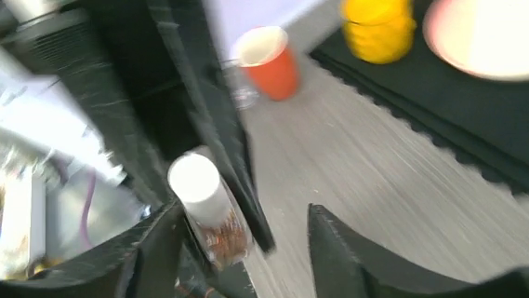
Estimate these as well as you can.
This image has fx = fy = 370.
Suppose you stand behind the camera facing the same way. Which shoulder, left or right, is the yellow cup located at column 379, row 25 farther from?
left
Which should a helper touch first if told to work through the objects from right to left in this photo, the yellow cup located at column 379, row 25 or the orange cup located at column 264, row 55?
the yellow cup
